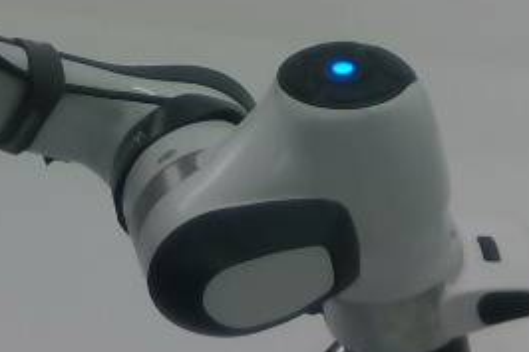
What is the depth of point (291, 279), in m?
0.62
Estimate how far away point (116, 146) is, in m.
0.70
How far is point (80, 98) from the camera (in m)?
0.69
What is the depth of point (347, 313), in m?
0.68
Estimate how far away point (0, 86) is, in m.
0.66
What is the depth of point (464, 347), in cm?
71.6
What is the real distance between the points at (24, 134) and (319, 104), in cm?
17.7
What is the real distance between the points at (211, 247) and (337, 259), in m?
0.07
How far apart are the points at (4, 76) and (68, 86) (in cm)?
4.0
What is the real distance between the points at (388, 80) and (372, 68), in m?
0.01
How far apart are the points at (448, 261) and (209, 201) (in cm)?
14.7
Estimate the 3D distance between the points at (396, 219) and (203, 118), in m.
0.12
